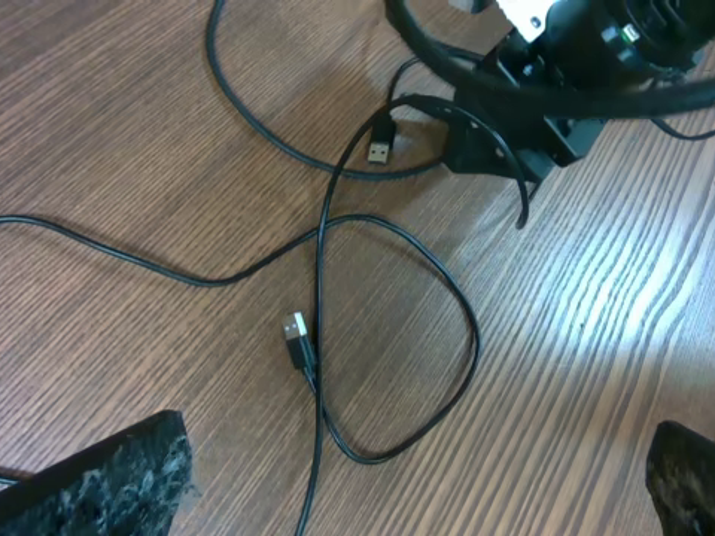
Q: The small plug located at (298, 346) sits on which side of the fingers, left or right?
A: left
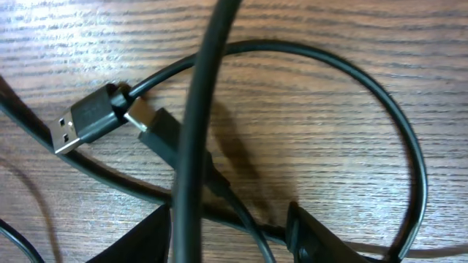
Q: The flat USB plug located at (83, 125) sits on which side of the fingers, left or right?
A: left
